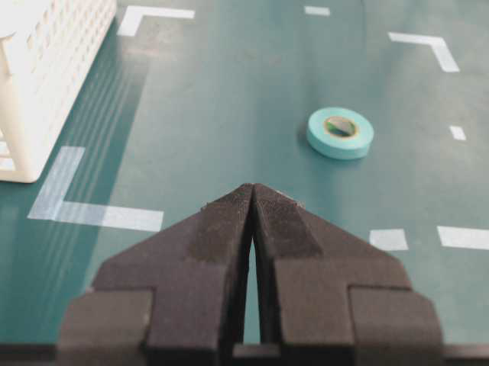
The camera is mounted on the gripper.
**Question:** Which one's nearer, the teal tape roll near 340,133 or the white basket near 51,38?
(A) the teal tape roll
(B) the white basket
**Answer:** (B) the white basket

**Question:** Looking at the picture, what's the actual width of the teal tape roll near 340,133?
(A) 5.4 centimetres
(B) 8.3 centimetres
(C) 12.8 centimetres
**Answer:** (A) 5.4 centimetres

